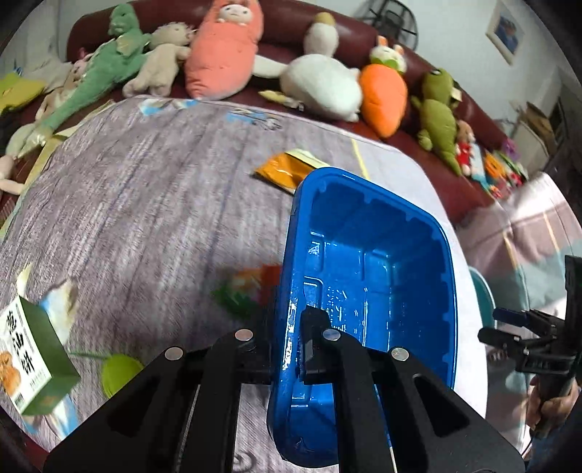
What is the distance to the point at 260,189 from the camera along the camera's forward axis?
0.326m

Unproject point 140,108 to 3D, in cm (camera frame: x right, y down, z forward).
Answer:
(-32.1, -28.6, 36.1)

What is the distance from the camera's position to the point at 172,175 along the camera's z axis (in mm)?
298

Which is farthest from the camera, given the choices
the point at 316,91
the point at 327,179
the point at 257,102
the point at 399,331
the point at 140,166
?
the point at 257,102

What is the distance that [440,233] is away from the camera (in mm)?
133

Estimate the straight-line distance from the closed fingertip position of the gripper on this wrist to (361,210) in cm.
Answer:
7.2

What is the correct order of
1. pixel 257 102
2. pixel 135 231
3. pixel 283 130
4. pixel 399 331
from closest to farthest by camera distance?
pixel 399 331 → pixel 135 231 → pixel 283 130 → pixel 257 102

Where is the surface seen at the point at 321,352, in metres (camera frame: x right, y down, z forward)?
(0.013, 0.041, 0.072)

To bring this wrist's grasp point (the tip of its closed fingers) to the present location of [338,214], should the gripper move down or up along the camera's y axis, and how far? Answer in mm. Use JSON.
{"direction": "up", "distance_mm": 49}

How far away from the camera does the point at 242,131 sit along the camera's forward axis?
406 millimetres

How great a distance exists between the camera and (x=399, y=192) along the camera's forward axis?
429mm

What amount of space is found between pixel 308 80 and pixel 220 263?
58.6 cm

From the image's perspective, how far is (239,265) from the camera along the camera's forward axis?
250 millimetres

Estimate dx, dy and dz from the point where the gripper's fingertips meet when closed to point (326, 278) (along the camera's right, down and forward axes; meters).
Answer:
(0.029, -0.005, 0.023)

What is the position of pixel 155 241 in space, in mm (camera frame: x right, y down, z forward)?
(-155, 5, 236)

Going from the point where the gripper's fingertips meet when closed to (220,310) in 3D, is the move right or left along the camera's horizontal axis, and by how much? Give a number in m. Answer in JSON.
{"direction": "left", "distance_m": 0.065}

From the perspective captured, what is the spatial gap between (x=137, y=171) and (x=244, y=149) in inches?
7.45

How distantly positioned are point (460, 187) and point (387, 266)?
3.045 feet

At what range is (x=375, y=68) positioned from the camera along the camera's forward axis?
699mm

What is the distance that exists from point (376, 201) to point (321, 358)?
10.0 centimetres

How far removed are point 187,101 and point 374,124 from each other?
722 millimetres

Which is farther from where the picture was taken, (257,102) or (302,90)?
(257,102)

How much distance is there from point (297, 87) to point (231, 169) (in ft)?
1.387

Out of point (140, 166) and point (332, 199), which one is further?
point (140, 166)

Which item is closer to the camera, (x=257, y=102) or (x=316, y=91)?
(x=316, y=91)

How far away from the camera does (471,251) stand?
543 millimetres

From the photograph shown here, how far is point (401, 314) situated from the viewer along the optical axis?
15.2 cm
